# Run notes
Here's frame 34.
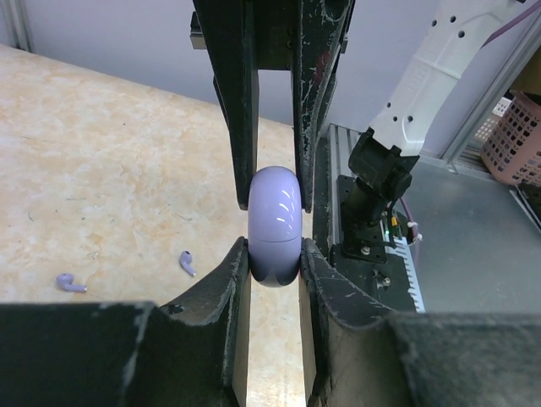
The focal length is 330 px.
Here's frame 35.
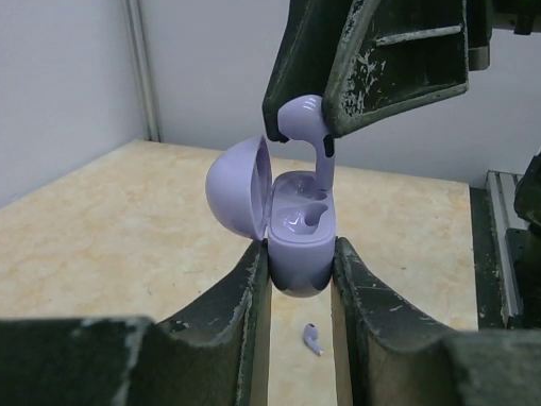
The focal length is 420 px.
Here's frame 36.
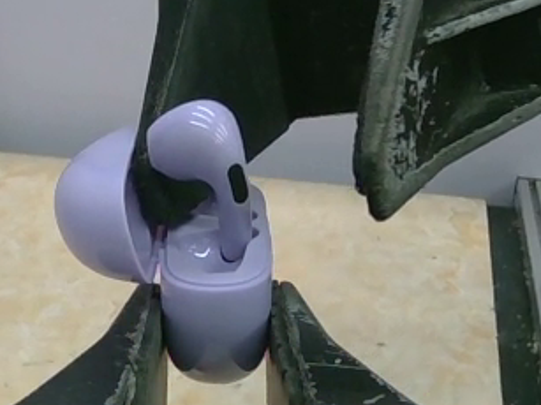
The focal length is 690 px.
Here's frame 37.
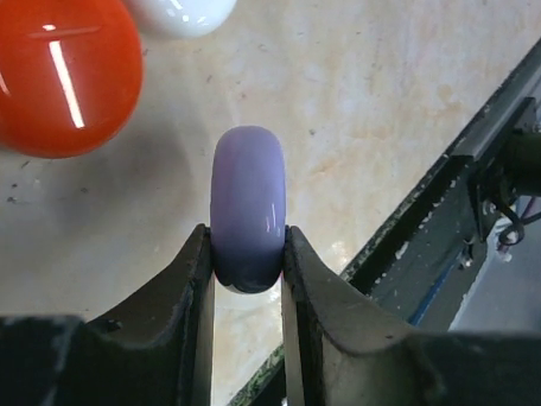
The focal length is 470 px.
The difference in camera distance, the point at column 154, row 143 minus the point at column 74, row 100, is 4 centimetres.
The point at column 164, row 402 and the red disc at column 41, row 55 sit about 8 centimetres from each other.
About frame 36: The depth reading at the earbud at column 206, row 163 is 12 centimetres.
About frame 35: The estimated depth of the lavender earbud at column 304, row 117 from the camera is 12 centimetres.
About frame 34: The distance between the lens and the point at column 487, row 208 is 68 centimetres.
